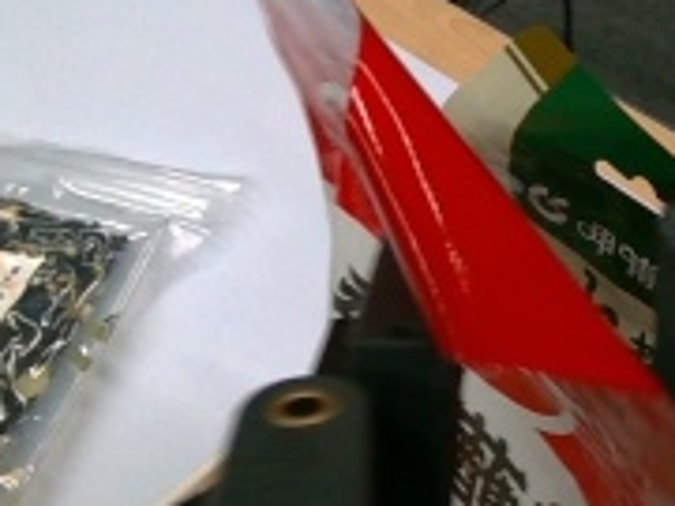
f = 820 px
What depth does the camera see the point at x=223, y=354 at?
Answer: About 32.5 centimeters.
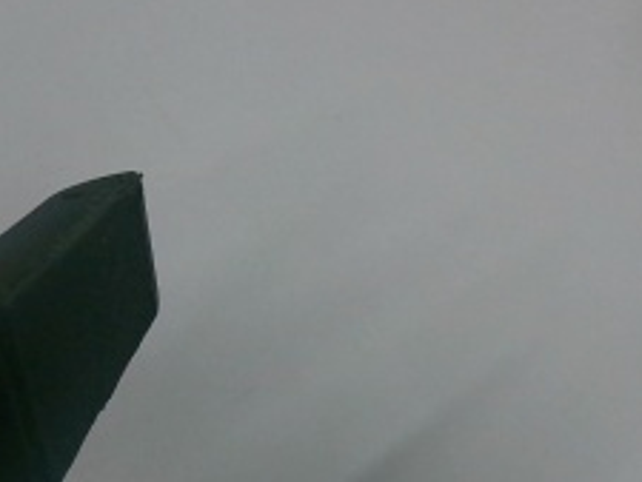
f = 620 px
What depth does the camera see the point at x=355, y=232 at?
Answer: About 19.8 centimeters.
